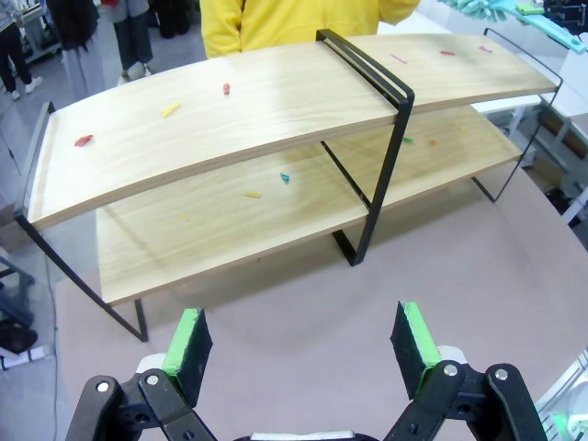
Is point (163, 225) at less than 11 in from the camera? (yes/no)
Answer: No.
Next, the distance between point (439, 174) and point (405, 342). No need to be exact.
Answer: Around 19 in.
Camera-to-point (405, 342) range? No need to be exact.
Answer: Around 5 in.
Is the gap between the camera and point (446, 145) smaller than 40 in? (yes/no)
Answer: Yes.
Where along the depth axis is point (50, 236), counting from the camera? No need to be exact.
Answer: Around 60 in.
